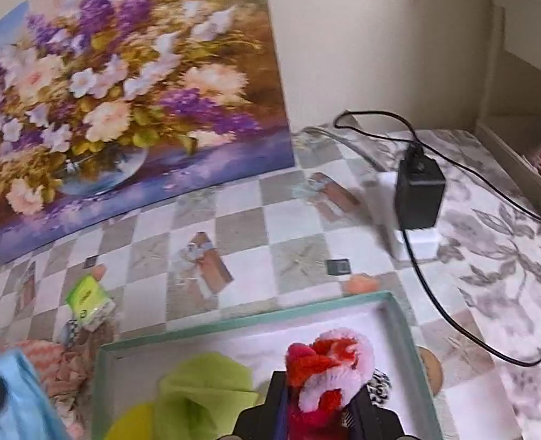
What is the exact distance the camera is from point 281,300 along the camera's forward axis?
0.317 meters

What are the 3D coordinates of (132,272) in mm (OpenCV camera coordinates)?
(-175, 58, 388)

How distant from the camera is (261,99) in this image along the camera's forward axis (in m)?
0.423

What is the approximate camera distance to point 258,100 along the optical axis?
1.392 ft

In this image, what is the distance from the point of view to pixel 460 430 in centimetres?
19.2

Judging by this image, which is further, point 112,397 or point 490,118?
point 490,118

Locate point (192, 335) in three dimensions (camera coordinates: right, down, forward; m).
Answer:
(-0.075, 0.103, 0.288)

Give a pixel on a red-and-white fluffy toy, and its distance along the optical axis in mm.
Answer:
(327,378), 87 mm

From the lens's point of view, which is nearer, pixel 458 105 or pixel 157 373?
pixel 157 373

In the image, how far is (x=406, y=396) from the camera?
223mm

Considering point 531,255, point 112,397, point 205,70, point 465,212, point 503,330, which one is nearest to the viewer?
point 503,330

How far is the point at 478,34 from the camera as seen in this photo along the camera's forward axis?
41.9cm

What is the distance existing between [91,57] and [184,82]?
14.3 centimetres

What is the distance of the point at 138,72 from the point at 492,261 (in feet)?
1.611

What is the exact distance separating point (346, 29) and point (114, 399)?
558 millimetres

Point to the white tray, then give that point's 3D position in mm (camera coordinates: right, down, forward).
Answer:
(394, 325), at (109, 90, 265)

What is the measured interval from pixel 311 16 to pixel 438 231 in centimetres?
35.1

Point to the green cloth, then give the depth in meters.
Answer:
[200, 395], 0.211 meters

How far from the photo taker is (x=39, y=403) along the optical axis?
0.345 ft

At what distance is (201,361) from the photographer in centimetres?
26.7
